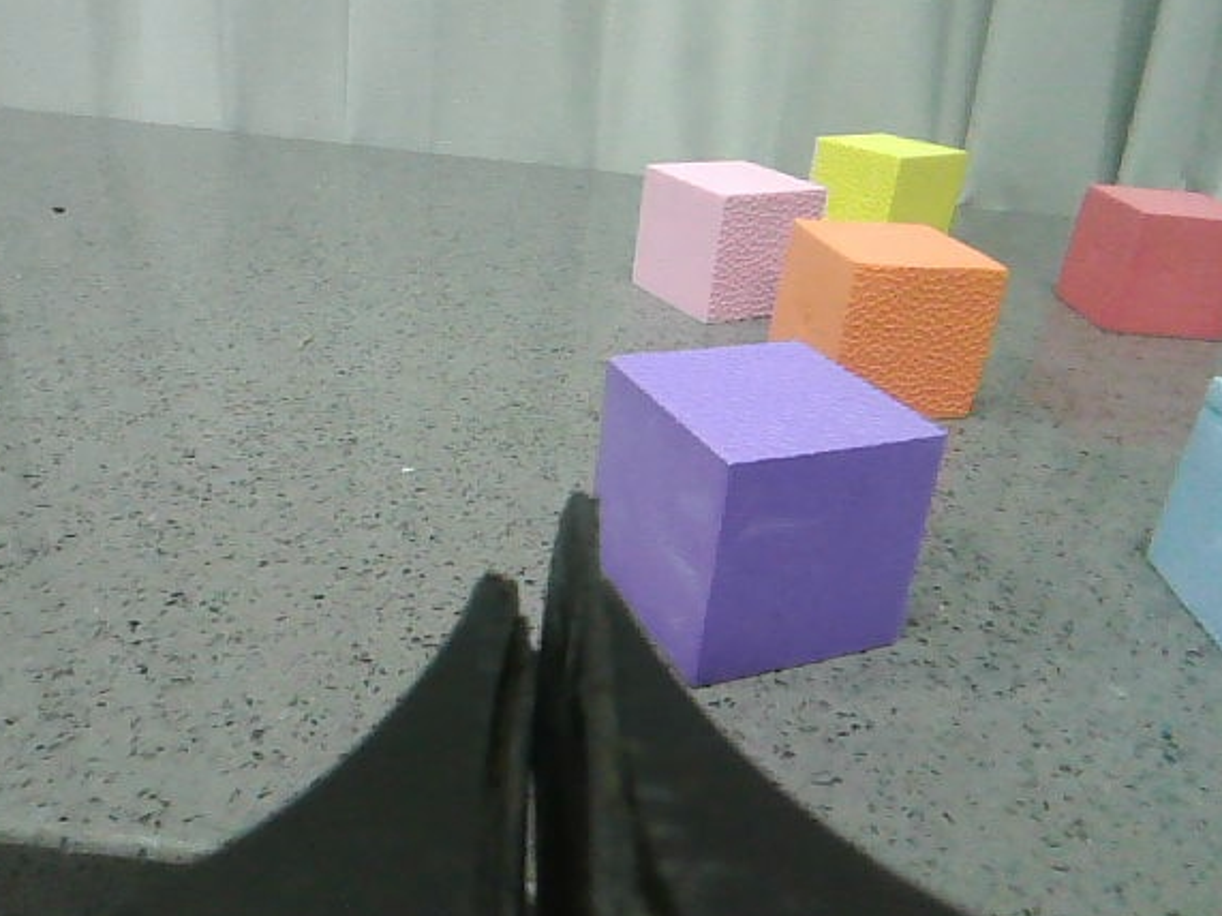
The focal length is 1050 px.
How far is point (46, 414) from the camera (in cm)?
34.3
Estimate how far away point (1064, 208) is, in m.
0.76
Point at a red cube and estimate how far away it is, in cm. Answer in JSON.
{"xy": [1150, 268], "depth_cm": 50.4}
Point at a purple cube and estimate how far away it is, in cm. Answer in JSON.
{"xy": [765, 484], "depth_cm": 22.6}
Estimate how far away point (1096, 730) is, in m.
0.24
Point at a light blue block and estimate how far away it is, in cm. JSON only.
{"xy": [1193, 548], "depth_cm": 29.5}
